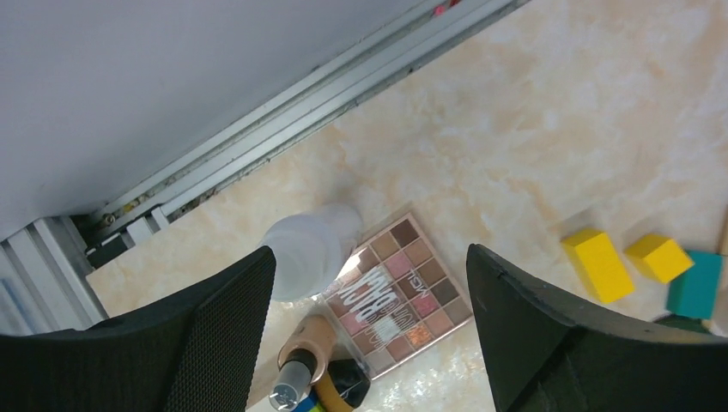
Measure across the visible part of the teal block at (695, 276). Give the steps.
Real span ≈ 5.0 cm
Endpoints: (687, 316), (701, 252)
Span in pixels = √((701 - 687)² + (316 - 252)²) = 66 px
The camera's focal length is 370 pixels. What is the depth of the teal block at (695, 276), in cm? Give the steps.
Distance = focal length · real span / span in pixels = 370 · 5.0 / 66 = 28.0 cm
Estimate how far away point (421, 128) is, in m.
0.300
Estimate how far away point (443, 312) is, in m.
0.302
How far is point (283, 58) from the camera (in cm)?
30.0
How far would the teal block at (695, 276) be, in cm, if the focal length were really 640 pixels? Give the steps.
Distance = focal length · real span / span in pixels = 640 · 5.0 / 66 = 48.5 cm
